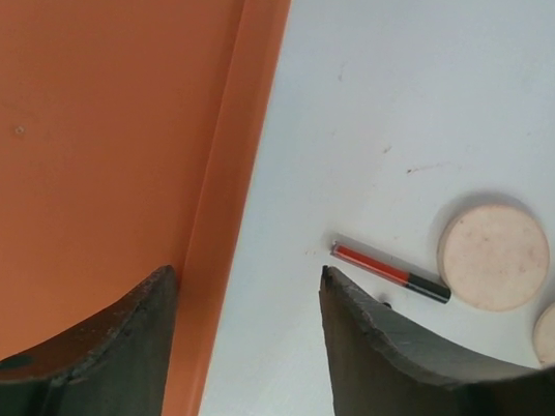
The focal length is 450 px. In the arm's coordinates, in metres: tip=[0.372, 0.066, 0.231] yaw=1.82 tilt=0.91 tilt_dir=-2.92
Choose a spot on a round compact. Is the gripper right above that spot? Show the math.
Round compact: at (493, 257)
Where the gripper would land: (243, 252)
Error right in the picture: about 0.203 m
Error up in the picture: about -0.005 m
Picture right, in the arm's axes = (cos(yaw), sin(yaw)) = (cos(1.82), sin(1.82)) = (-0.247, 0.969)
Picture up, in the arm's axes = (-sin(yaw), cos(yaw)) = (-0.969, -0.247)
Move = error right * picture right + error up * picture up = 0.203 * (-0.247, 0.969) + (-0.005) * (-0.969, -0.247) = (-0.045, 0.198) m
New position = tip + move = (0.372, 0.066) + (-0.045, 0.198) = (0.327, 0.264) m
Length of the move = sqrt((-0.045)^2 + 0.198^2) = 0.203 m
Lined up (within 0.02 m)? 0.203 >= 0.02, so no
